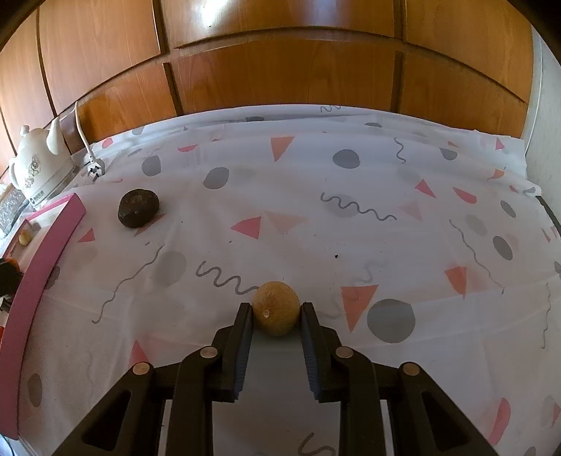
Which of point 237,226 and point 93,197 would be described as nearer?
point 237,226

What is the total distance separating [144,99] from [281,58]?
0.858 feet

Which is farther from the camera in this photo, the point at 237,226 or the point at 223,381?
the point at 237,226

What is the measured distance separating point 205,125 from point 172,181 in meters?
0.163

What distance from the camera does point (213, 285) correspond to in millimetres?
137

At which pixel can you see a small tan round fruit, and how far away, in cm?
(275, 307), 10.5 cm

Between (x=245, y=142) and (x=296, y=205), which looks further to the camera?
(x=245, y=142)

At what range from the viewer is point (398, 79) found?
28.1 cm

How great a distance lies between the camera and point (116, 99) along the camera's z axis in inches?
12.28

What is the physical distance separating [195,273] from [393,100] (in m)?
0.395

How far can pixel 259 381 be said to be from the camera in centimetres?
9.3

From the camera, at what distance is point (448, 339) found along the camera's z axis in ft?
0.313

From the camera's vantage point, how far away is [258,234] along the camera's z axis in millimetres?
167

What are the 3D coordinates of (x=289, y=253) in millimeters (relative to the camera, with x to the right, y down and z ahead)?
(6, 17, 152)

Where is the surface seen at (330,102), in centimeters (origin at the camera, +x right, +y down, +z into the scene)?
(8.4, -21.2, 33.1)

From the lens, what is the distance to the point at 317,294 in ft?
0.421

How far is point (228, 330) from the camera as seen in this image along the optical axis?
0.297ft

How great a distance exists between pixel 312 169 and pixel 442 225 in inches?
5.41
